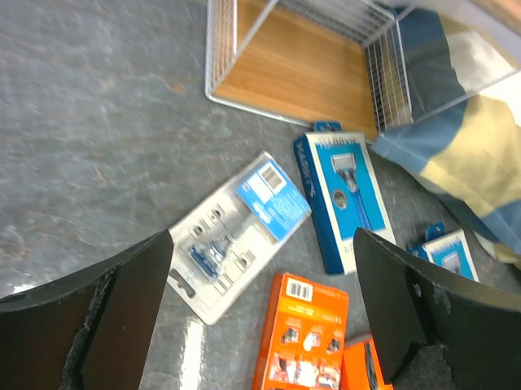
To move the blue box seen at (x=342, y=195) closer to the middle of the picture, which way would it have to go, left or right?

left

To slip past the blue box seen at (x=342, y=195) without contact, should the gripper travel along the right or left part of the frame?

left

